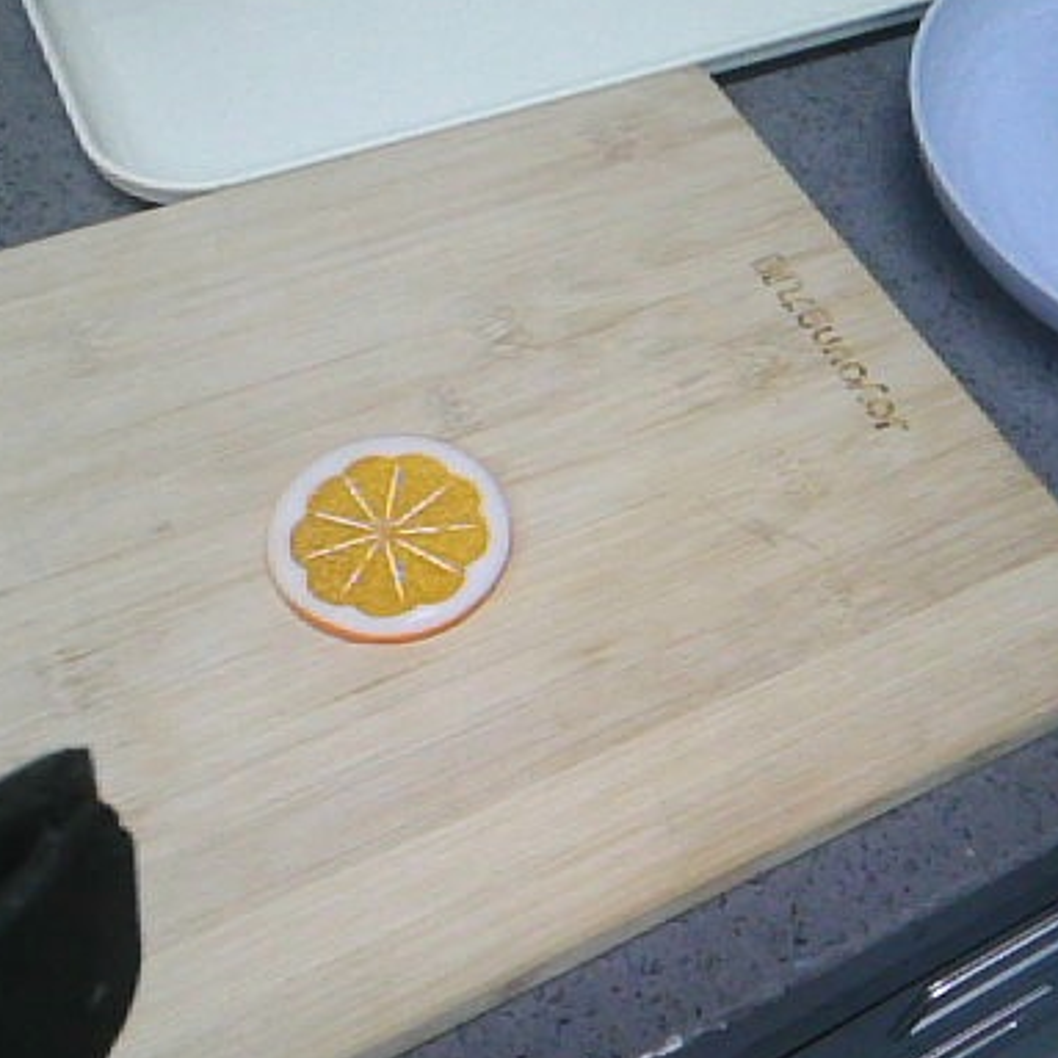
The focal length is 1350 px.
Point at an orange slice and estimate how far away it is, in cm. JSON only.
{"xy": [388, 531], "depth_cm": 32.2}
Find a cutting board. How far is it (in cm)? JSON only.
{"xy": [794, 592], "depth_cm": 32.6}
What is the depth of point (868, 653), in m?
0.318
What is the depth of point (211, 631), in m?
0.308
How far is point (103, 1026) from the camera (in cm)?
9.6
